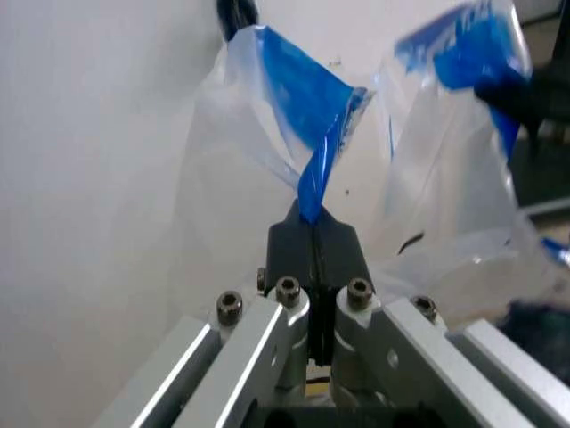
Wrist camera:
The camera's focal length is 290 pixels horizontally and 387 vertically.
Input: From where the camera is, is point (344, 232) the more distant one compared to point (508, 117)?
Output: No.
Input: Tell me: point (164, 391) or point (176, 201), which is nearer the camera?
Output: point (164, 391)
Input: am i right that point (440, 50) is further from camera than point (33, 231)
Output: No.
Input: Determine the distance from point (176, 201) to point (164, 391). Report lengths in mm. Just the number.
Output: 352
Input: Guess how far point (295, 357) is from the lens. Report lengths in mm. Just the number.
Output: 91
